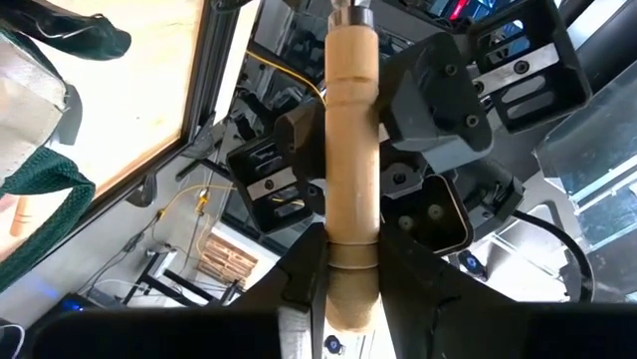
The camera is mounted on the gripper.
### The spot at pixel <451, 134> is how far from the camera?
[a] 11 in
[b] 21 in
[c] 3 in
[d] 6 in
[d] 6 in

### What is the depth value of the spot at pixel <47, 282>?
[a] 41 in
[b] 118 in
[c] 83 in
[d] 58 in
[c] 83 in

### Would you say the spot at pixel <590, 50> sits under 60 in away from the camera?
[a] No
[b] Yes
[a] No

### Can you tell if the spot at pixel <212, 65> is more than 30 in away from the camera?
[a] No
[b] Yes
[a] No

